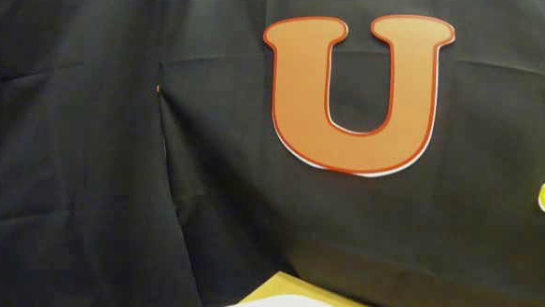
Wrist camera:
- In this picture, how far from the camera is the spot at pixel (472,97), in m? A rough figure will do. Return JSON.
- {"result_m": 0.35}
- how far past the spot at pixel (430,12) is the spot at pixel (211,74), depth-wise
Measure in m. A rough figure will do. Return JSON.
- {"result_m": 0.25}
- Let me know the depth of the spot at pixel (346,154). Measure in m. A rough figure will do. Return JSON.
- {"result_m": 0.47}
